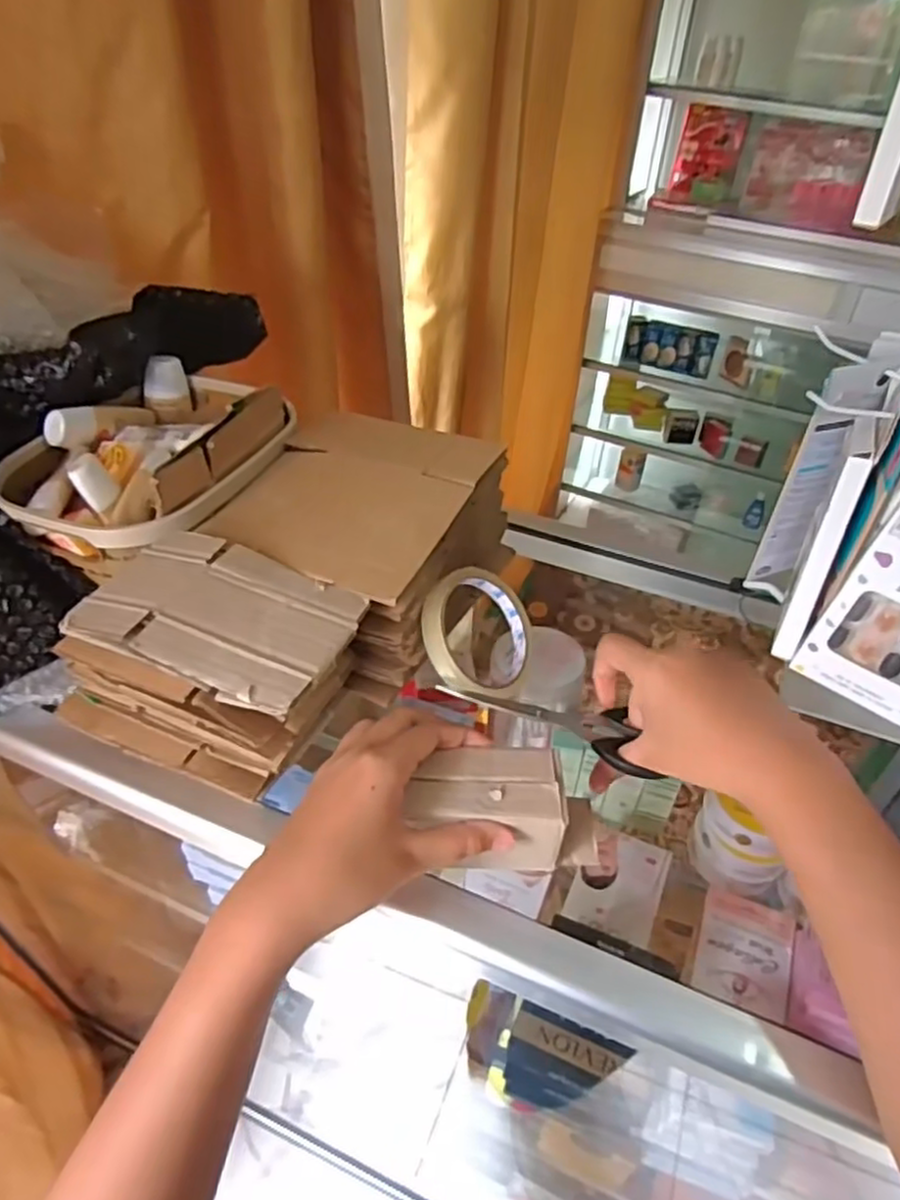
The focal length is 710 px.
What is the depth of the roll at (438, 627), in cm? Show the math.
Edges: (474, 566), (474, 700)
True span ≈ 9.3 cm
Span in the image = 700 - 566 = 134 px
Distance = focal length × true span / span in the image = 710 × 9.3 / 134 = 49.3 cm
